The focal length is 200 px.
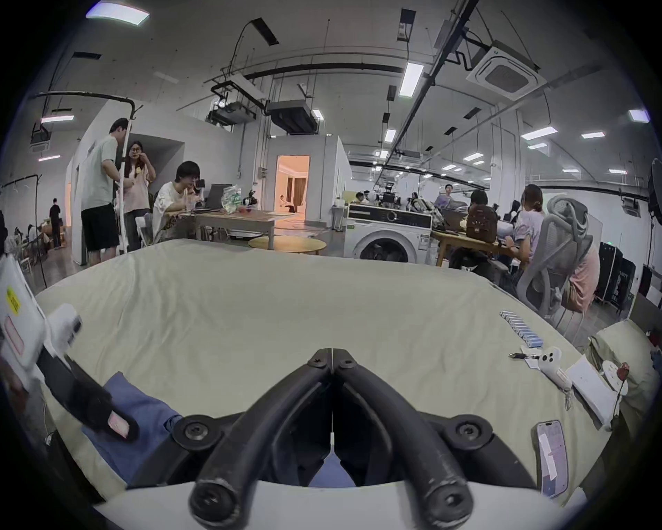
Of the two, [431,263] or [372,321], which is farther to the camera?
[431,263]

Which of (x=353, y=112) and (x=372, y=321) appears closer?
(x=372, y=321)

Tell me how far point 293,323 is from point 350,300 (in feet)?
0.643

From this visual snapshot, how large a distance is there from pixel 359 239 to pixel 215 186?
1201mm

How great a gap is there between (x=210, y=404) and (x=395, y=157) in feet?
27.737

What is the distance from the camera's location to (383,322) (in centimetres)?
45.5

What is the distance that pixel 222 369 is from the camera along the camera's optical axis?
0.263m

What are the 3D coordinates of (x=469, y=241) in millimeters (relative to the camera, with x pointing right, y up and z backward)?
(958, 165, -1139)

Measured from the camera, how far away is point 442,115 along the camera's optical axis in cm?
525.1

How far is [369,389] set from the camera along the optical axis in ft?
0.229

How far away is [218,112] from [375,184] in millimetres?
5913

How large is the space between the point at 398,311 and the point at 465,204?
7.819 ft

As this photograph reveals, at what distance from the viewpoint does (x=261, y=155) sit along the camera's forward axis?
17.618 ft

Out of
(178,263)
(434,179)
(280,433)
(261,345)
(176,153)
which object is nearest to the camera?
(280,433)

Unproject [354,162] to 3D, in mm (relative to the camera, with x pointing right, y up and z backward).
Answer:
(924, 3970, -6940)

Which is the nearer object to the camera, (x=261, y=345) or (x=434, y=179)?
(x=261, y=345)

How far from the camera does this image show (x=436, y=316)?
485mm

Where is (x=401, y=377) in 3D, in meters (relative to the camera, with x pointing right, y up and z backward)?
(0.121, -0.192, -0.289)

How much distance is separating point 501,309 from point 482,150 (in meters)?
7.814

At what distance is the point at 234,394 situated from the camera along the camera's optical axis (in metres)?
0.225

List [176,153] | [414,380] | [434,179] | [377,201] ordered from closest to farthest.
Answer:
[414,380] < [377,201] < [176,153] < [434,179]

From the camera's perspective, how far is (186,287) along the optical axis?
0.501m

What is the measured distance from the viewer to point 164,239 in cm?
133.4
